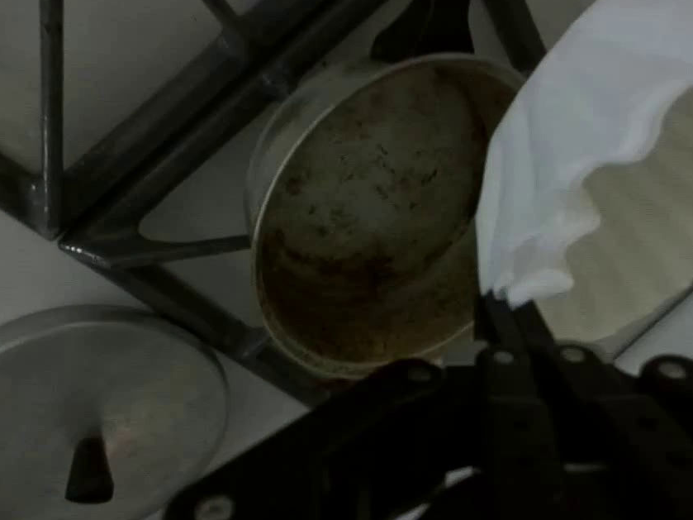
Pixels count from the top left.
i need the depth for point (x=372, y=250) 34.1cm.
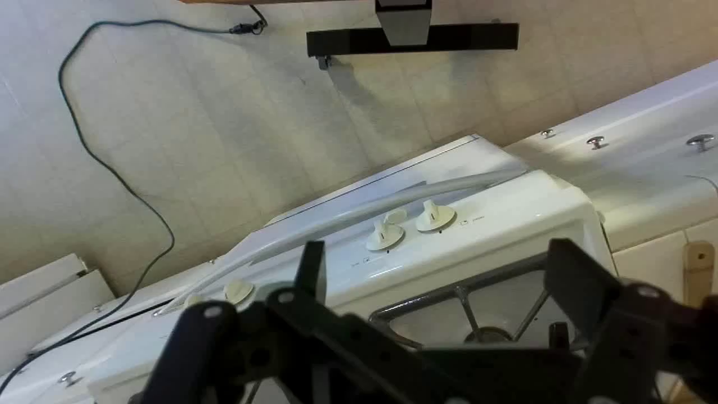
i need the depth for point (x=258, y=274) 69.1cm.
